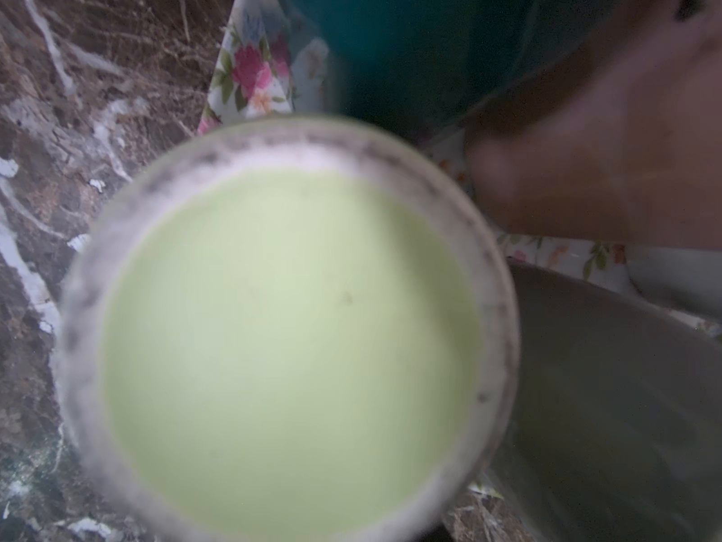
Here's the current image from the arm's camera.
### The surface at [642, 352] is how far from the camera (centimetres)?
7.9 cm

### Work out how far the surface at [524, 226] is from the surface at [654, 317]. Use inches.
2.1 in

